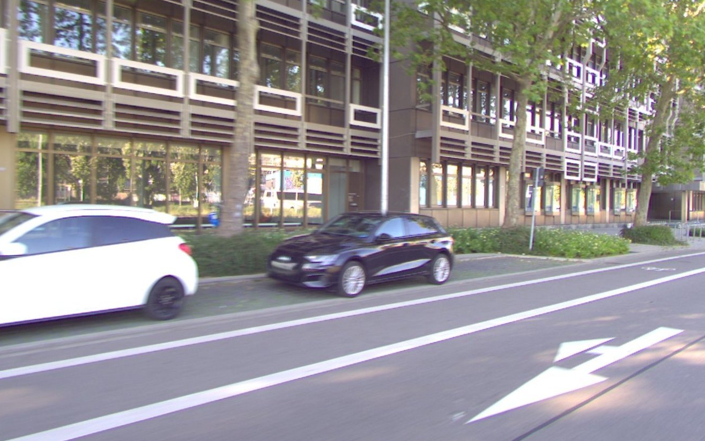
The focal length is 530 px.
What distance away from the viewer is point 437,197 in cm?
2436

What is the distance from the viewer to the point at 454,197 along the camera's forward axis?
25418 mm

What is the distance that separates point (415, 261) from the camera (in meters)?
10.5

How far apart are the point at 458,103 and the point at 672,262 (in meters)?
13.3

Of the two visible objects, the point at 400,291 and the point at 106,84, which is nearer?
the point at 400,291

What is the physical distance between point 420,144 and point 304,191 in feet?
17.5

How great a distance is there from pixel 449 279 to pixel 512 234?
7621 millimetres

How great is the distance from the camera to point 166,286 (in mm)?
7003

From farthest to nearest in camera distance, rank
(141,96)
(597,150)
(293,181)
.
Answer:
(597,150)
(293,181)
(141,96)

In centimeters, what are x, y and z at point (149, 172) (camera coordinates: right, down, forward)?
(-1187, -271, 3005)

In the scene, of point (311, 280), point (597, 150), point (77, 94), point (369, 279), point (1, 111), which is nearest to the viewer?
point (311, 280)

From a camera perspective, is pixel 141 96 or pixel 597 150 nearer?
pixel 141 96

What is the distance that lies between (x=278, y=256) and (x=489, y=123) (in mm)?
19981

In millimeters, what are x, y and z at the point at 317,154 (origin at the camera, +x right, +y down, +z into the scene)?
(-1532, -2712, 22556)

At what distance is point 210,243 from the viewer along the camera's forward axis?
10.8 m

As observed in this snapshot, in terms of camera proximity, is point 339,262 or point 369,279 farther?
point 369,279

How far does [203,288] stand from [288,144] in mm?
11023

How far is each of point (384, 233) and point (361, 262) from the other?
76cm

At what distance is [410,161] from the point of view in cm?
2262

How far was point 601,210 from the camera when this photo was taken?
1436 inches

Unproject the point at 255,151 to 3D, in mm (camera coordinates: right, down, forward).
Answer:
(-3706, -2561, 20049)

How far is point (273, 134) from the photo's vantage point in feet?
62.5

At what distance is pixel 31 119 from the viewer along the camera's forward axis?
513 inches
